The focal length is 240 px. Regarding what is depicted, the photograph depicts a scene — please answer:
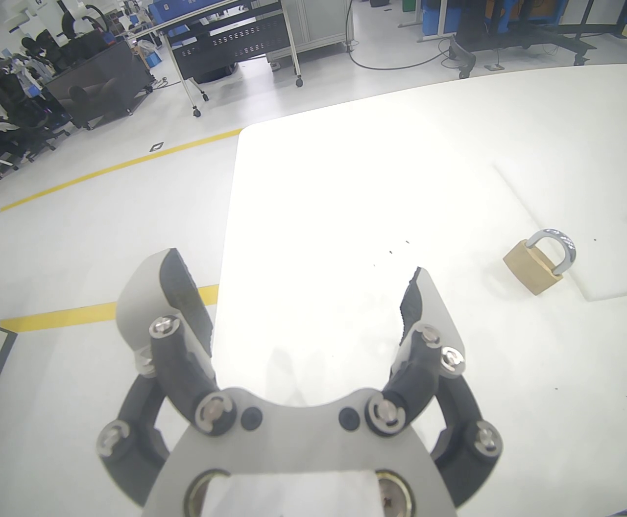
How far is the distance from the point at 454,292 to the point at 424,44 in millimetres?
3141

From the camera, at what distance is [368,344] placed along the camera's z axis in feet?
0.70

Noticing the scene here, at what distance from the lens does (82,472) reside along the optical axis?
2.220ft

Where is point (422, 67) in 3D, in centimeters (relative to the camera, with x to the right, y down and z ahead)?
(101.9, -164.7, 191.9)

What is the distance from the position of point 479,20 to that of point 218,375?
2.88 meters

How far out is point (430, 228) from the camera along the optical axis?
0.27 meters

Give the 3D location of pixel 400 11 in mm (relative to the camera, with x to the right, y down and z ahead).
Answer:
(1375, -3536, 3074)

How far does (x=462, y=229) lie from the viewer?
0.838ft

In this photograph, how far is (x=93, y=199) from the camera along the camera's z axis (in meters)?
1.70

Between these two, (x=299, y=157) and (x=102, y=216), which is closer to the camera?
(x=299, y=157)

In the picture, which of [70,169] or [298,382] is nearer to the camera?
[298,382]

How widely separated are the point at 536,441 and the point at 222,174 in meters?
1.69

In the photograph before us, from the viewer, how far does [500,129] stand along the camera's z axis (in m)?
0.33

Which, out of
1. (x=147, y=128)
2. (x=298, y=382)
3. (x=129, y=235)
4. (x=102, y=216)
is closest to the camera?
(x=298, y=382)

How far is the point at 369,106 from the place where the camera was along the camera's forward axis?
42.3 cm

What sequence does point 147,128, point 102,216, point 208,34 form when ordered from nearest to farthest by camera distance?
point 102,216 → point 208,34 → point 147,128

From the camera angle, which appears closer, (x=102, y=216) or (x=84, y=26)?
(x=102, y=216)

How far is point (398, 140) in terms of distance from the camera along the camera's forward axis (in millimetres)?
357

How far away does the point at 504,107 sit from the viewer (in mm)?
357

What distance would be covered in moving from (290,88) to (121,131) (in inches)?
71.80

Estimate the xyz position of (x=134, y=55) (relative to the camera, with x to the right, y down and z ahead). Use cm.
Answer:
(-208.5, -248.2, 263.4)

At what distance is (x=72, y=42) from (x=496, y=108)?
3830mm

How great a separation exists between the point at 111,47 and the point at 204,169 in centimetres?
239.1
